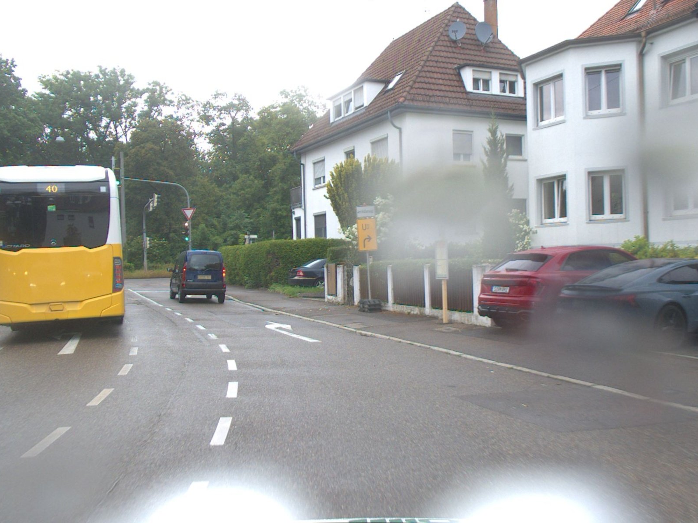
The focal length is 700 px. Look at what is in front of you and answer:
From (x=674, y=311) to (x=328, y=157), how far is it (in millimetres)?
28433

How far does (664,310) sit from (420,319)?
7.19m

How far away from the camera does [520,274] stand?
43.8 ft

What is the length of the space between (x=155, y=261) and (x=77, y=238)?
5342 cm

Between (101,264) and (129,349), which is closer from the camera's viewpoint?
(129,349)

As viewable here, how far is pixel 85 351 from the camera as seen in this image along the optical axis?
1238cm

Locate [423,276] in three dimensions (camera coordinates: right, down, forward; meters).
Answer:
(1.94, 0.37, 18.30)

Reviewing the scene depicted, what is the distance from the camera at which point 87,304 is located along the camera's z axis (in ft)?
46.1

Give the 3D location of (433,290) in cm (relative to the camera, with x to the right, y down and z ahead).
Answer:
(214, 71, 1785)

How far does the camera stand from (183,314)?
780 inches

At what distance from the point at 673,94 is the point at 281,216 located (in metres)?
49.4

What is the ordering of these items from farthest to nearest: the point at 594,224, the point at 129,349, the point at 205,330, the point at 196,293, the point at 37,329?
the point at 196,293, the point at 594,224, the point at 205,330, the point at 37,329, the point at 129,349

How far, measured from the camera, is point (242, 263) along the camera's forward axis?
34609 millimetres

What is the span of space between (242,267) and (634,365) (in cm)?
2670

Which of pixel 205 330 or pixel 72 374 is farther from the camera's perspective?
pixel 205 330

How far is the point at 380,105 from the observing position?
3286 cm

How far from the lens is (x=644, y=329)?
1079cm

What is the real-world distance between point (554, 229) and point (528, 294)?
10165mm

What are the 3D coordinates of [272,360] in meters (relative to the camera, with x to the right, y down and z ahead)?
(-1.21, 1.48, 11.13)

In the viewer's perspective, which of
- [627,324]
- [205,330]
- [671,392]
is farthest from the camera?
[205,330]

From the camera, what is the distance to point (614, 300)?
1104 cm

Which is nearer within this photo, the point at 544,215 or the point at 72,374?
the point at 72,374

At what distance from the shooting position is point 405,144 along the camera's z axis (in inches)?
1206
